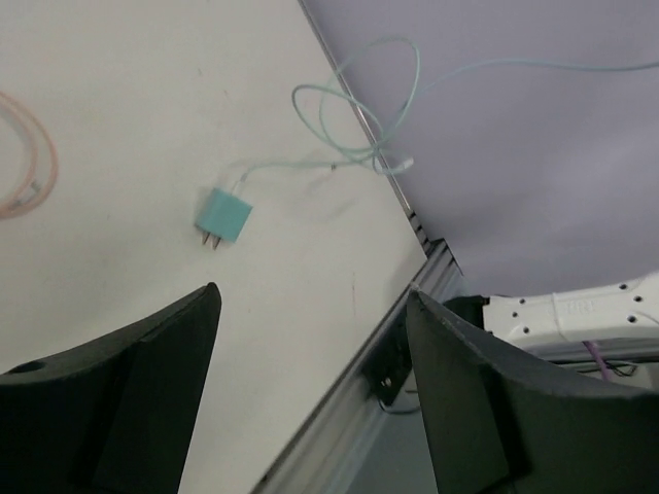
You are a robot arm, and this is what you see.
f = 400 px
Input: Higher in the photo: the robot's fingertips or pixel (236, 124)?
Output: pixel (236, 124)
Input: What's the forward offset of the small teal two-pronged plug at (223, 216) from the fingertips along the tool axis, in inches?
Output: about 8.3 inches
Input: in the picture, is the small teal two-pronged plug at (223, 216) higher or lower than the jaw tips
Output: higher
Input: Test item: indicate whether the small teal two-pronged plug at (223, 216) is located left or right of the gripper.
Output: left
